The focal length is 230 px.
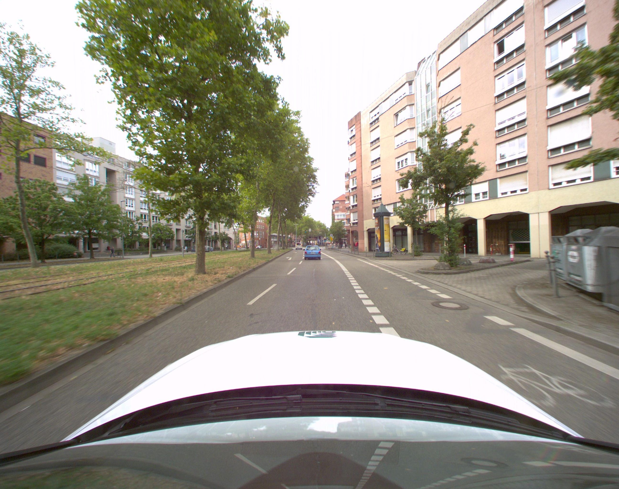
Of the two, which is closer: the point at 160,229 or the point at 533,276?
the point at 533,276

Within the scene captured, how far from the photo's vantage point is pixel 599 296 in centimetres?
477

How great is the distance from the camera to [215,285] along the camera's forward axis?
302 inches

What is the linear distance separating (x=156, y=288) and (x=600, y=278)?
35.0 ft

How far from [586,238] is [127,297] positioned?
35.5 ft

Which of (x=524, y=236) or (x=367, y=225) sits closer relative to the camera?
(x=524, y=236)

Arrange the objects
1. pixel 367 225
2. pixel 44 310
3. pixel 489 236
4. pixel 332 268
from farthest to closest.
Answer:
1. pixel 367 225
2. pixel 489 236
3. pixel 332 268
4. pixel 44 310

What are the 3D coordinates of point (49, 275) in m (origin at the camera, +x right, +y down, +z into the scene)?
(-13.94, 1.69, 12.20)

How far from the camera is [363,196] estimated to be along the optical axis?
34.4m

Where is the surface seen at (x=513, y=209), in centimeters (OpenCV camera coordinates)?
(1518, -248, 1762)

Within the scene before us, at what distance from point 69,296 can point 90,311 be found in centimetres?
258

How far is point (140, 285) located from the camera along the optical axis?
25.2 feet

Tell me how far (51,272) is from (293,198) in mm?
25529

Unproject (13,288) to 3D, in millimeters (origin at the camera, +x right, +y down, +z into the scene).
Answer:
(-10952, 1619, 8459)

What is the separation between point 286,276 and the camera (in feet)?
36.4

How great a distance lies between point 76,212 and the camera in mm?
26607

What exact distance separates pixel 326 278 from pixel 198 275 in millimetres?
5472

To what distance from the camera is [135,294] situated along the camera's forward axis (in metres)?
5.96

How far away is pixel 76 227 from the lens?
31.7m

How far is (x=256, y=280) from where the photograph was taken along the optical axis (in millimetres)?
9662

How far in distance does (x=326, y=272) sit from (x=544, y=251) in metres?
8.42

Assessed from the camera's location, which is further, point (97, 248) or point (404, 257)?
point (97, 248)

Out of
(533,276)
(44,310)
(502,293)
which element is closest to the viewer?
(44,310)
